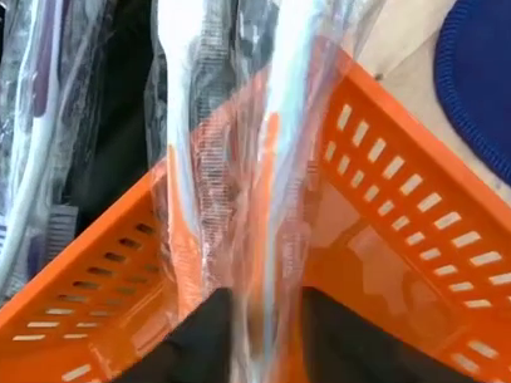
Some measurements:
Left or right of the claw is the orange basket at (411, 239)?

My answer: right.

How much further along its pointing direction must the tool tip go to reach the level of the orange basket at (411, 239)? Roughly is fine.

About 3 centimeters, forward only.

